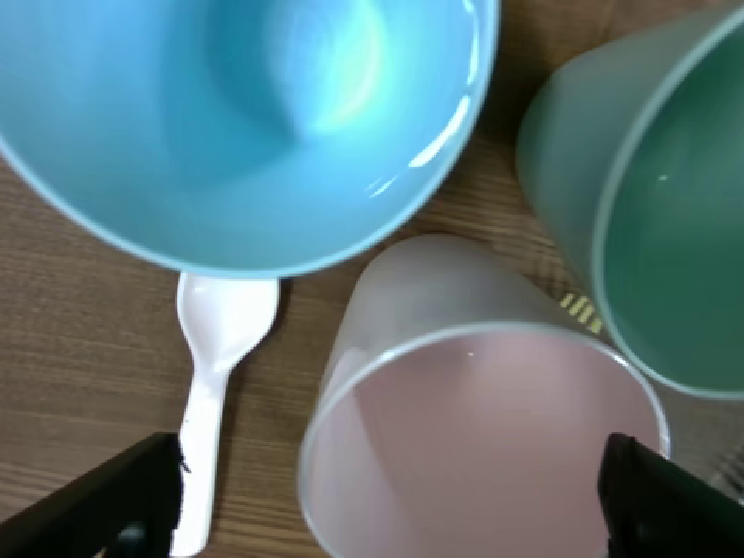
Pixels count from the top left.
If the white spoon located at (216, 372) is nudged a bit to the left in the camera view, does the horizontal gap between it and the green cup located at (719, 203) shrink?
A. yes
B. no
B.
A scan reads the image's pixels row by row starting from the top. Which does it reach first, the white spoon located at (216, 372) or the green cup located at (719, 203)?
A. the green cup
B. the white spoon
A.
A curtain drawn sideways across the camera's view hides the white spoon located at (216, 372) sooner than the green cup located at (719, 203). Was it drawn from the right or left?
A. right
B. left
B.
